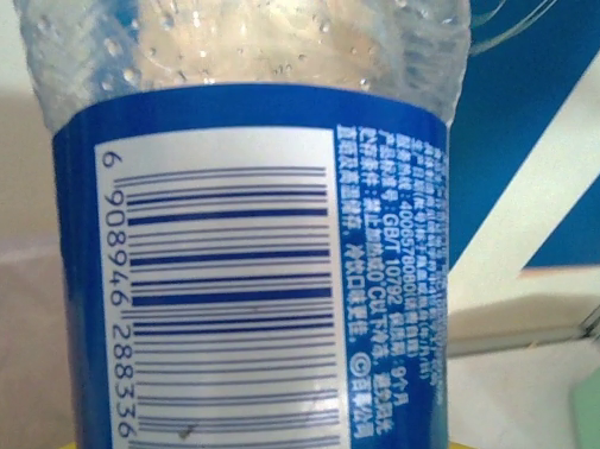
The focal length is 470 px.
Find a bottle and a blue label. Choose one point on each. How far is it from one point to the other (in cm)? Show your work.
Bottle: at (248, 438), depth: about 5.1 cm
Blue label: at (254, 244), depth: about 5.2 cm
Offset in the image plane: about 2.1 cm
Depth offset = 5.2 - 5.1 = 0.1 cm
Distance = sqrt(offset in the image plane^2 + depth offset^2) = sqrt(2.1^2 + 0.1^2) = 2.1 cm
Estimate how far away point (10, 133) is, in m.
0.306
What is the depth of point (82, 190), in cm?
5.7
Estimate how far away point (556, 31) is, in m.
0.375
